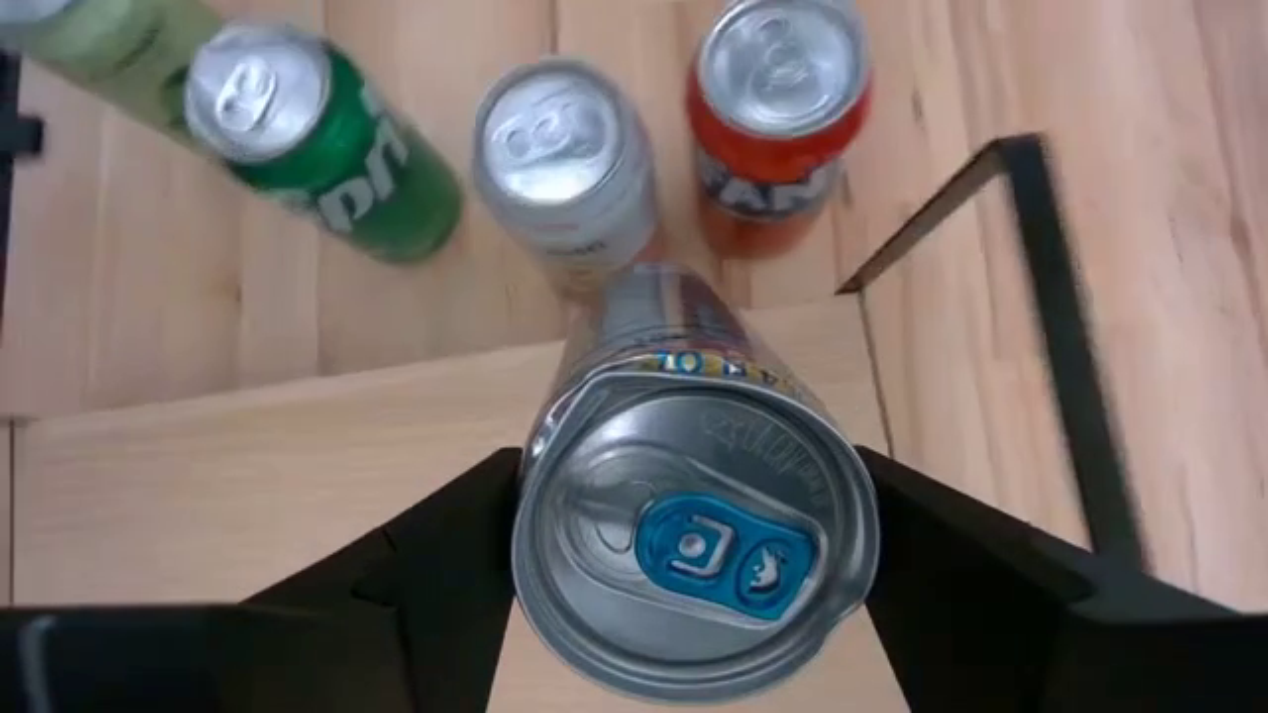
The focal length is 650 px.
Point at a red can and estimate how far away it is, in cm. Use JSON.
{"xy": [781, 72], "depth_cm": 21.1}
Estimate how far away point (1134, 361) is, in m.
0.298
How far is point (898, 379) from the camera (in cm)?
31.0
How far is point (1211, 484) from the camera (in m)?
0.287
